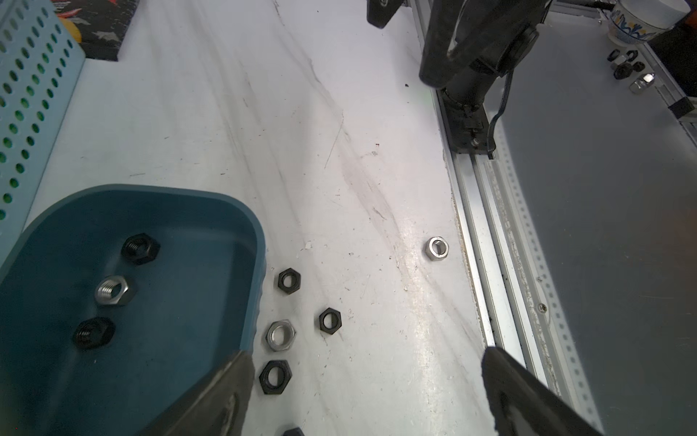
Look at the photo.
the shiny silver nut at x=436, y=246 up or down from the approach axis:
down
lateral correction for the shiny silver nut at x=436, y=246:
right
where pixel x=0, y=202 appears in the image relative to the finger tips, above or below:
above
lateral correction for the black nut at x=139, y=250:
200 mm left
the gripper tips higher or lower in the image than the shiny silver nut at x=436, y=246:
lower
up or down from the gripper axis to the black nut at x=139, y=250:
down
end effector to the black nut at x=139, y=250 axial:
125 mm
